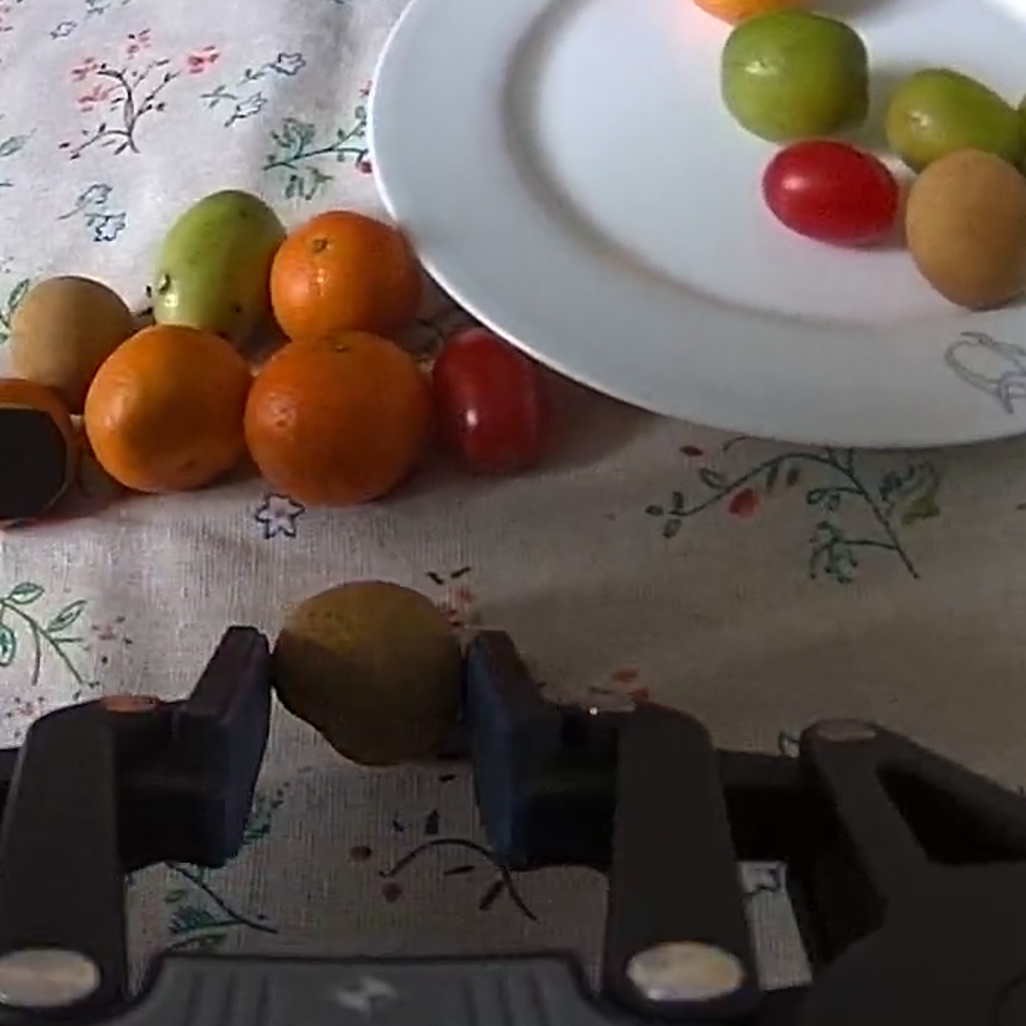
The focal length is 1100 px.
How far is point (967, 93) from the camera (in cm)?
18.4
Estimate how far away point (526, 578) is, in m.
0.179
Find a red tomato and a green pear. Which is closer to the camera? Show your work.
Red tomato: pixel (487, 399), depth ≈ 18.3 cm
Green pear: pixel (218, 262), depth ≈ 21.4 cm
Depths: 18.3 < 21.4
Closer to the camera: red tomato
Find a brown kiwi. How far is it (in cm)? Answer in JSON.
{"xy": [368, 688], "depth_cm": 13.4}
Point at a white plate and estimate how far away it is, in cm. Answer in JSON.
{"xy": [568, 175], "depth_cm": 22.5}
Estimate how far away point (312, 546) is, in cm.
19.2
